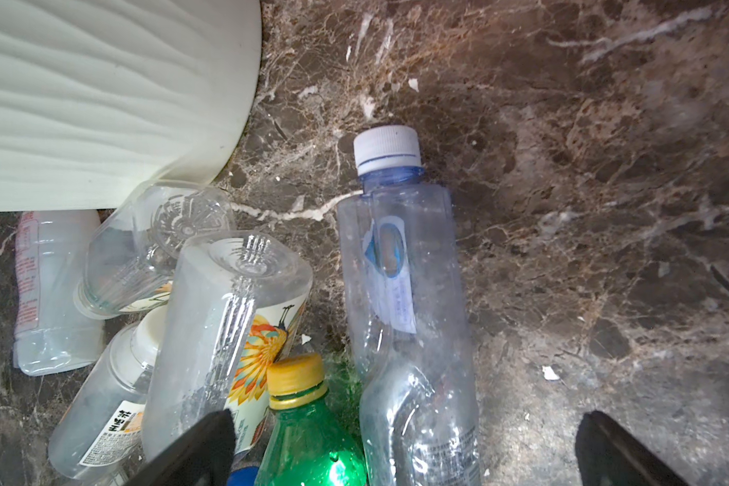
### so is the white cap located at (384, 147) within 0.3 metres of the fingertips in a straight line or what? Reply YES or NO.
YES

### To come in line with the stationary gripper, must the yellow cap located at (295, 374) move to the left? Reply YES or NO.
NO

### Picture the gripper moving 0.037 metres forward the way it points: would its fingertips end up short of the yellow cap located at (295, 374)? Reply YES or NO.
YES

